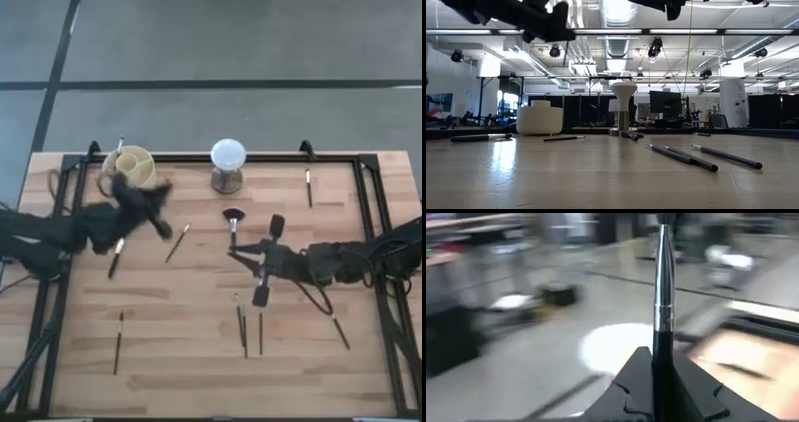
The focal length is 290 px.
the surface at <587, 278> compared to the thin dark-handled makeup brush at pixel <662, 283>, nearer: thin dark-handled makeup brush at pixel <662, 283>
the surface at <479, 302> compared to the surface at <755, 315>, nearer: surface at <755, 315>
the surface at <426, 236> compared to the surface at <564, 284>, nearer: surface at <426, 236>
